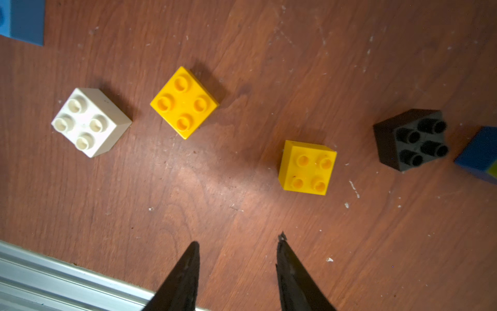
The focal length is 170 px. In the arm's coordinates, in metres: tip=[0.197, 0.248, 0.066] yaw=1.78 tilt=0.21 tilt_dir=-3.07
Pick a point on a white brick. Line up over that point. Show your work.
White brick: pixel (89, 122)
Spot straight below the gripper: (242, 199)
Gap right in the image: about -0.096 m
Gap up in the image: about 0.063 m
Image right, in the arm's axes = (cos(yaw), sin(yaw)) = (cos(1.78), sin(1.78)) = (-0.208, 0.978)
Image up, in the arm's axes = (-sin(yaw), cos(yaw)) = (-0.978, -0.208)
Move = gap right * image right + gap up * image up = -0.096 * (-0.208, 0.978) + 0.063 * (-0.978, -0.208) = (-0.042, -0.107) m
Goal = tip + move = (0.197, 0.248) + (-0.042, -0.107) = (0.155, 0.141) m
Length of the move = sqrt((-0.042)^2 + (-0.107)^2) = 0.115 m
Lined up to begin with (within 0.02 m)? 0.115 >= 0.02, so no
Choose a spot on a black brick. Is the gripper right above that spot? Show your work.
Black brick: pixel (412, 140)
Spot straight below the gripper: (242, 199)
Gap right in the image: about 0.114 m
Gap up in the image: about 0.052 m
Image right, in the arm's axes = (cos(yaw), sin(yaw)) = (cos(1.78), sin(1.78)) = (-0.208, 0.978)
Image up, in the arm's axes = (-sin(yaw), cos(yaw)) = (-0.978, -0.208)
Move = gap right * image right + gap up * image up = 0.114 * (-0.208, 0.978) + 0.052 * (-0.978, -0.208) = (-0.075, 0.101) m
Goal = tip + move = (0.197, 0.248) + (-0.075, 0.101) = (0.122, 0.349) m
Length of the move = sqrt((-0.075)^2 + 0.101^2) = 0.126 m
Lined up (within 0.02 m)? 0.126 >= 0.02, so no
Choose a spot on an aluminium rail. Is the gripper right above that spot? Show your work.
Aluminium rail: pixel (53, 275)
Spot straight below the gripper: (242, 199)
Gap right in the image: about -0.182 m
Gap up in the image: about -0.076 m
Image right, in the arm's axes = (cos(yaw), sin(yaw)) = (cos(1.78), sin(1.78)) = (-0.208, 0.978)
Image up, in the arm's axes = (-sin(yaw), cos(yaw)) = (-0.978, -0.208)
Move = gap right * image right + gap up * image up = -0.182 * (-0.208, 0.978) + (-0.076) * (-0.978, -0.208) = (0.112, -0.162) m
Goal = tip + move = (0.197, 0.248) + (0.112, -0.162) = (0.309, 0.086) m
Length of the move = sqrt(0.112^2 + (-0.162)^2) = 0.197 m
Lined up (within 0.02 m)? 0.197 >= 0.02, so no
